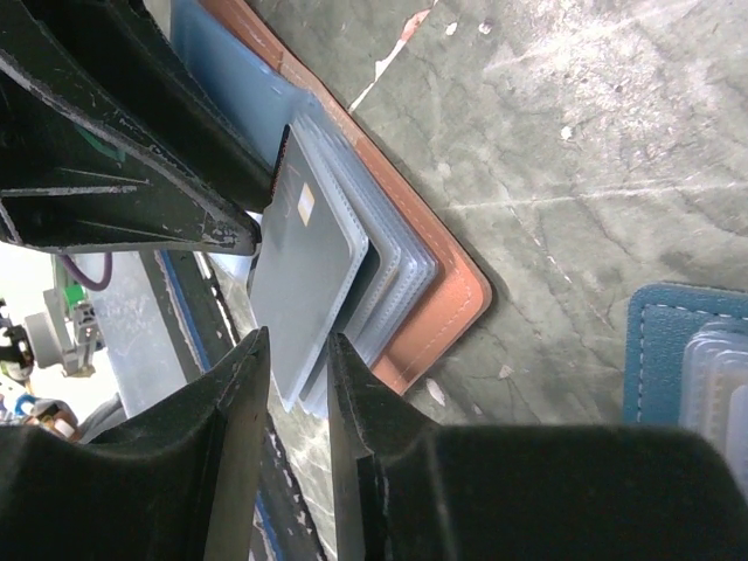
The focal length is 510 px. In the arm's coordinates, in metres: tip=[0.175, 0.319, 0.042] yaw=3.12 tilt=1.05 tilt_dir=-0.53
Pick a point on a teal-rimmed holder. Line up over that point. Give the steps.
Teal-rimmed holder: pixel (676, 339)
Where the gripper would land: (375, 314)
Offset right in the picture ≈ 0.082 m
Offset up in the picture ≈ 0.034 m (measured in the arm's xy plane; from this camera angle, the point appears below the landing spot)
Picture right, in the arm's axes = (cos(yaw), sin(yaw)) = (cos(3.12), sin(3.12)) = (-1.000, 0.022)
Picture up, in the arm's axes = (-sin(yaw), cos(yaw)) = (-0.022, -1.000)
Move = offset right × picture right + offset up × picture up = 0.082 × (-1.000, 0.022) + 0.034 × (-0.022, -1.000) = (-0.083, -0.032) m
New position = tip + move = (0.175, 0.319) + (-0.083, -0.032) = (0.092, 0.287) m
Distance to move = √((-0.083)² + (-0.032)²) = 0.089 m
Lined up before moving (within 0.02 m)? 0.089 ≥ 0.02, so no
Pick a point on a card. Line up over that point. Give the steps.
Card: pixel (307, 275)
Where the gripper would land: (375, 314)
Offset right in the picture ≈ -0.014 m
Offset up in the picture ≈ 0.013 m
Picture right, in the arm's axes = (cos(yaw), sin(yaw)) = (cos(3.12), sin(3.12)) = (-1.000, 0.022)
Picture up, in the arm's axes = (-sin(yaw), cos(yaw)) = (-0.022, -1.000)
Move = offset right × picture right + offset up × picture up = -0.014 × (-1.000, 0.022) + 0.013 × (-0.022, -1.000) = (0.014, -0.013) m
New position = tip + move = (0.175, 0.319) + (0.014, -0.013) = (0.189, 0.306) m
Distance to move = √(0.014² + (-0.013)²) = 0.019 m
Lined up before moving (within 0.02 m)? 0.019 < 0.02, so yes
